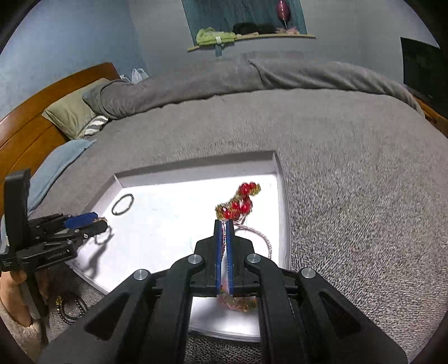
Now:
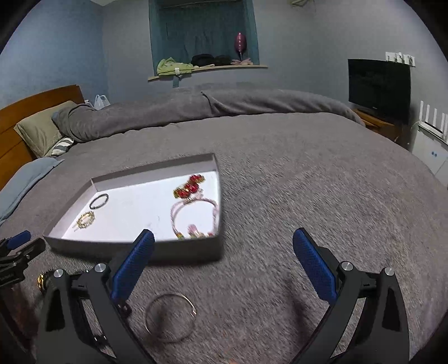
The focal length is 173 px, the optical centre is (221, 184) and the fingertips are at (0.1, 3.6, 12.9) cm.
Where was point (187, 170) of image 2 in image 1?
[236, 170]
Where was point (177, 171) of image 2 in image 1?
[223, 171]
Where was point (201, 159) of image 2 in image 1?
[256, 158]
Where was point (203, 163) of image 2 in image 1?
[260, 163]
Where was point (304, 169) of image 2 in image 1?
[387, 185]
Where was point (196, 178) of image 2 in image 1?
[248, 189]
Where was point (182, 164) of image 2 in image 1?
[230, 163]
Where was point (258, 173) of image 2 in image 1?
[334, 187]
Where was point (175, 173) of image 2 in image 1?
[220, 173]
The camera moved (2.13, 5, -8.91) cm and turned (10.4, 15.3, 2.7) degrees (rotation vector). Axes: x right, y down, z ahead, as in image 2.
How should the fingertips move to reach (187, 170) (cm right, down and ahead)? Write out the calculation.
In image 1: (236, 170)
Lens distortion: small
With the camera's turn undone = (236, 170) rotated by (-10.4, -15.3, -2.7) degrees = (189, 202)
Parallax in y = 202 − 170 = 32 px
Pixels from centre = 202 − 184 = 18 px
Depth = (focal length × move down − pixels from centre × move ahead) ÷ parallax = (173 × 5 − 18 × (-8.91)) ÷ 32 = (865 − (-160.38)) ÷ 32 = 1025.38 ÷ 32 = 32.0 cm
Right of the camera ≈ -6.5 cm
Down from the camera ≈ -2.6 cm
Offset = (right, down, depth) − fingertips = (-6.5, -2.6, 32.0) − (0.1, 3.6, 12.9) = (-6.6, -6.2, 19.1) cm
Between the fingers? no
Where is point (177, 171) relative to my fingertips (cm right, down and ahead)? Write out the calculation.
In image 1: (223, 171)
Lens distortion: small
With the camera's turn undone = (223, 171) rotated by (-10.4, -15.3, -2.7) degrees = (176, 204)
Parallax in y = 204 − 171 = 33 px
Pixels from centre = 204 − 184 = 20 px
Depth = (focal length × move down − pixels from centre × move ahead) ÷ parallax = (173 × 5 − 20 × (-8.91)) ÷ 33 = (865 − (-178.2)) ÷ 33 = 1043.2 ÷ 33 = 31.6 cm
Right of the camera ≈ -8.3 cm
Down from the camera ≈ -2.3 cm
Offset = (right, down, depth) − fingertips = (-8.3, -2.3, 31.6) − (0.1, 3.6, 12.9) = (-8.4, -5.9, 18.7) cm
Between the fingers? no
